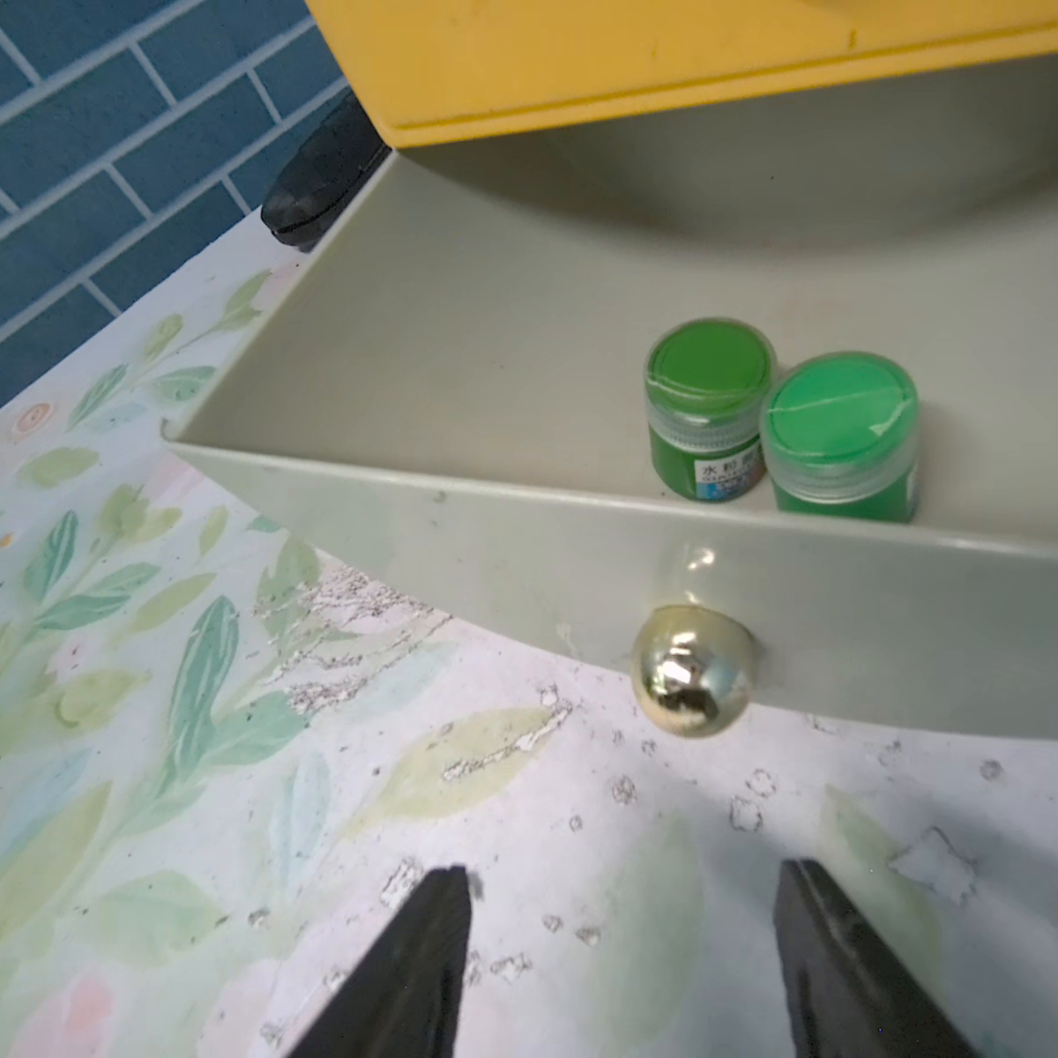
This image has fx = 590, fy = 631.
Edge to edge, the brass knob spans 0.022 metres.
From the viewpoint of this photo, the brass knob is 0.101 metres away.
